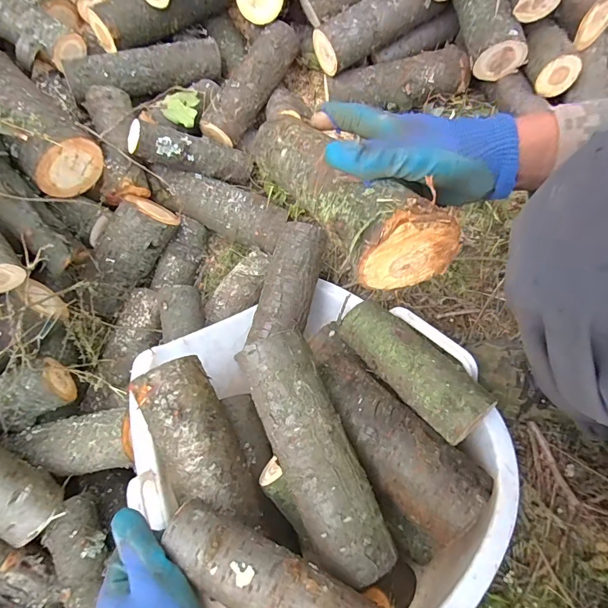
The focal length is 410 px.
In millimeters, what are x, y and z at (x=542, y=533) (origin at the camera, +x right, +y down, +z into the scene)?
(304, 293, 517)

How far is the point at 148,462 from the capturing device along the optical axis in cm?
44.1

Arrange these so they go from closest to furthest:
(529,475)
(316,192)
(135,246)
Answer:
(316,192) → (529,475) → (135,246)

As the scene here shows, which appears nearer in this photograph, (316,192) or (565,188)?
(565,188)

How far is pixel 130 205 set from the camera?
23.02 inches

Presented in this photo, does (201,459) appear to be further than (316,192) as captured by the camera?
Yes

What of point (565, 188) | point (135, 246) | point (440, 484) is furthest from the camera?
point (135, 246)

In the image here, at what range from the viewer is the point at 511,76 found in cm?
65.5

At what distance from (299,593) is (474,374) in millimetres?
300

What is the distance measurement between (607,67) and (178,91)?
69.1 centimetres

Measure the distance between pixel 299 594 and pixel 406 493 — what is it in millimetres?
156

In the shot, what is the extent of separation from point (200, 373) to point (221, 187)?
1.061 ft

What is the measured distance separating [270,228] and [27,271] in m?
0.330

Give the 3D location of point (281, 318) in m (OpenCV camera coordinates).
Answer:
(-0.030, 0.020, 0.546)

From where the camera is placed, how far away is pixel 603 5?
23.30 inches

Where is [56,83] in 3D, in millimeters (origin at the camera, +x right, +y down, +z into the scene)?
(-393, -350, 645)

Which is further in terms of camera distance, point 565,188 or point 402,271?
point 402,271

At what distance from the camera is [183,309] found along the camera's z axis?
1.874ft

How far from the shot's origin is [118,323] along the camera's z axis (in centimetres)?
62.0

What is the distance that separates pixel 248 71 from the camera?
0.640 m

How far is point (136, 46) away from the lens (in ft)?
2.125

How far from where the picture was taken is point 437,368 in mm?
459

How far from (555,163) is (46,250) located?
55.9 centimetres
